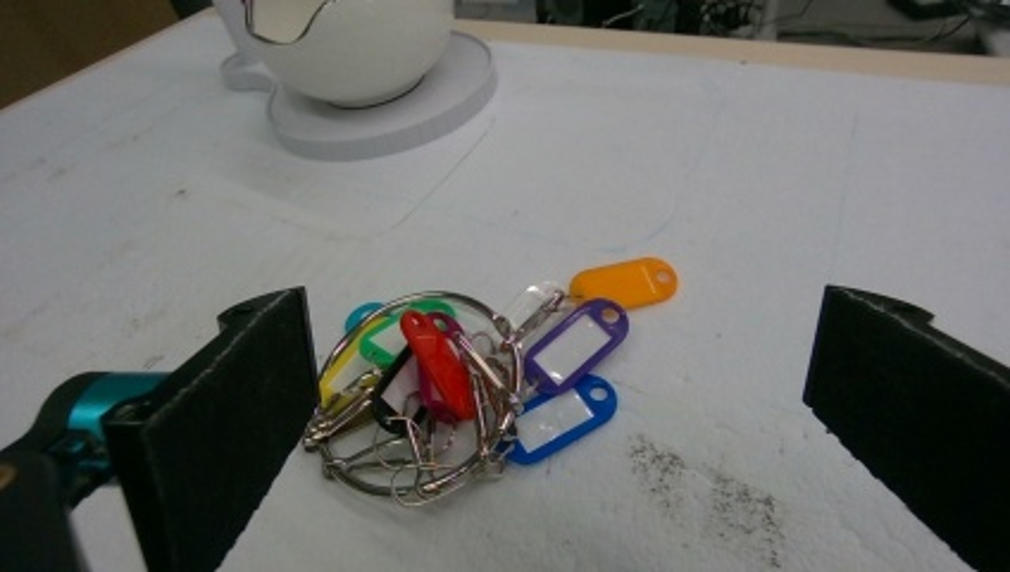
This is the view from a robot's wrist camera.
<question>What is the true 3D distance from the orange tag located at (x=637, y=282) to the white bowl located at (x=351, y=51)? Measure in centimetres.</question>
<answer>approximately 20.9 centimetres</answer>
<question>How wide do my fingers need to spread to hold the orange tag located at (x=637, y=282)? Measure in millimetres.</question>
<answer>approximately 21 millimetres</answer>
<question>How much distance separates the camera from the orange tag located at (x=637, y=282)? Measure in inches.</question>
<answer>approximately 8.7 inches</answer>
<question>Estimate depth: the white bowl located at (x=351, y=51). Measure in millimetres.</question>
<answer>approximately 294 millimetres</answer>
